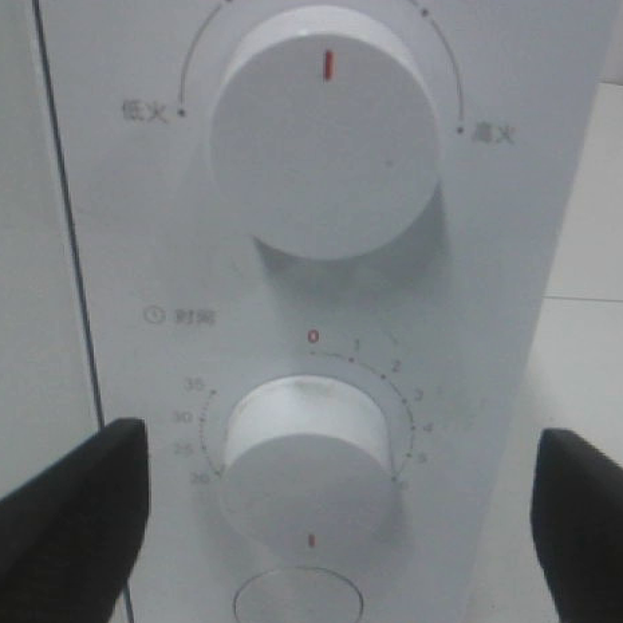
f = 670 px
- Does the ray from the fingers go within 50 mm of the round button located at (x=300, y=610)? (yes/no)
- No
